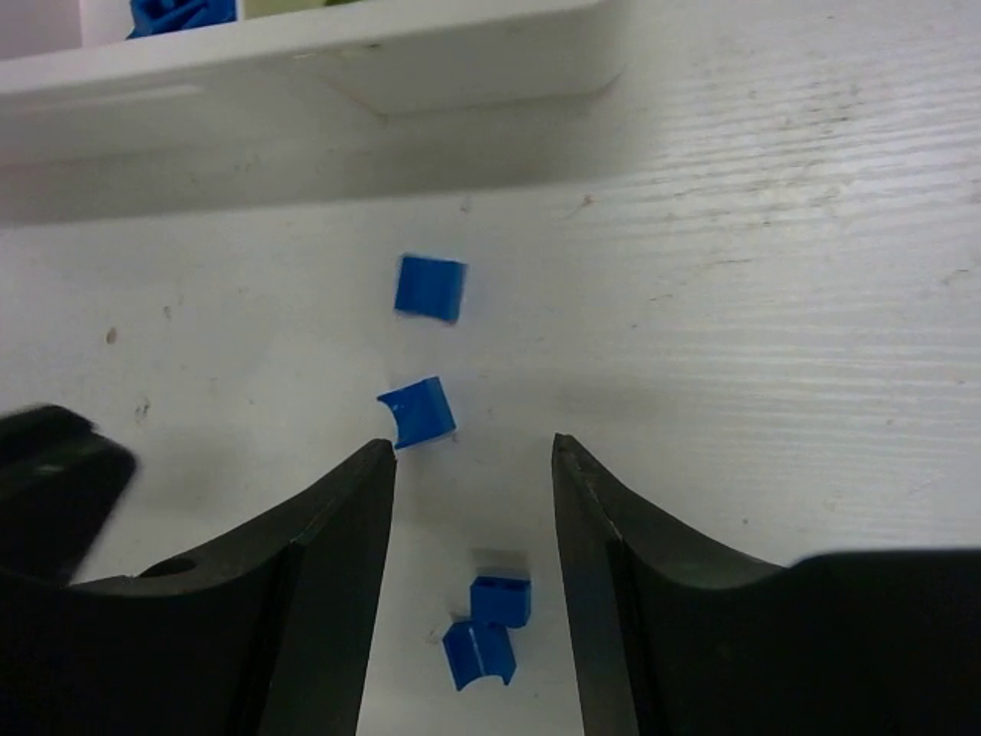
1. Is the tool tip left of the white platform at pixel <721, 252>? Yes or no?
yes
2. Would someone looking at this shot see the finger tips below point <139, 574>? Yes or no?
no
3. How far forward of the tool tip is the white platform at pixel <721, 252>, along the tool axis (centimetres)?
about 3.7 cm
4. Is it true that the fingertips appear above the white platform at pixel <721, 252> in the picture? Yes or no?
no
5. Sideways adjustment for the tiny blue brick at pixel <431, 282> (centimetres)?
left 1.1 cm
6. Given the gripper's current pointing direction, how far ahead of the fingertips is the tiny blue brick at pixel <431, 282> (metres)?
about 0.044 m
